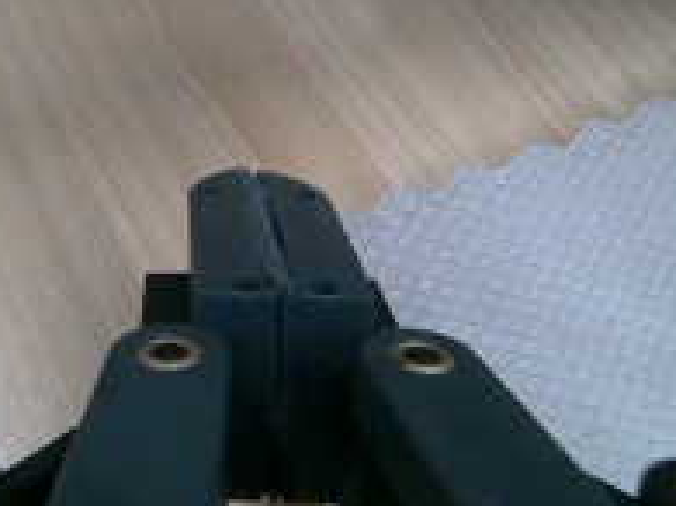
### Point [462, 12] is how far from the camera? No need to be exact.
18 cm

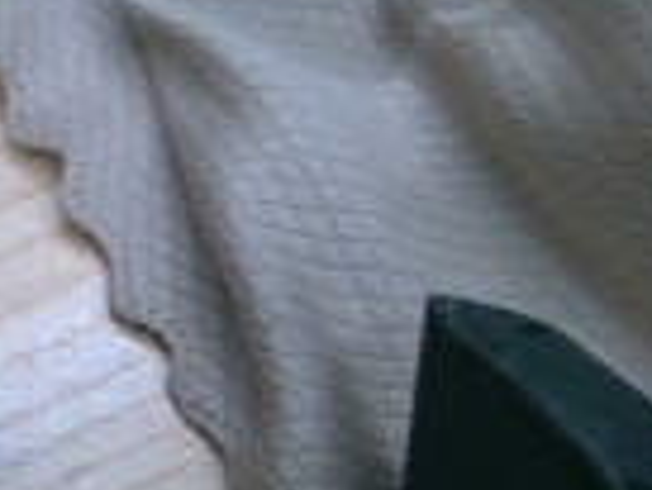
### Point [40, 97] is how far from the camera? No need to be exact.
12 cm

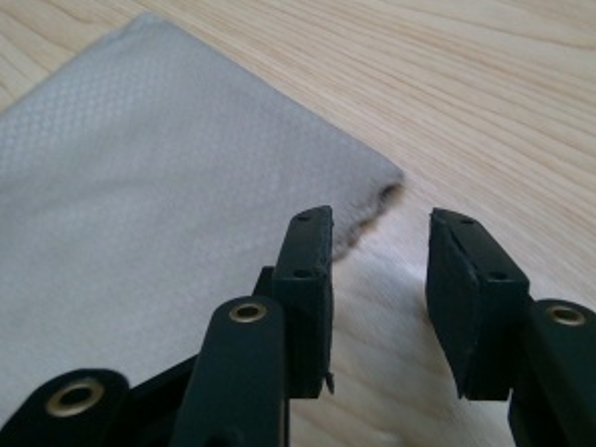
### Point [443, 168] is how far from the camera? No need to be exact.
13 cm

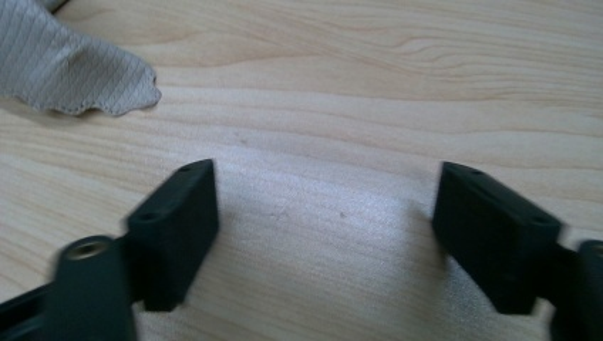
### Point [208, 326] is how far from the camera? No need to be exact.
9 cm

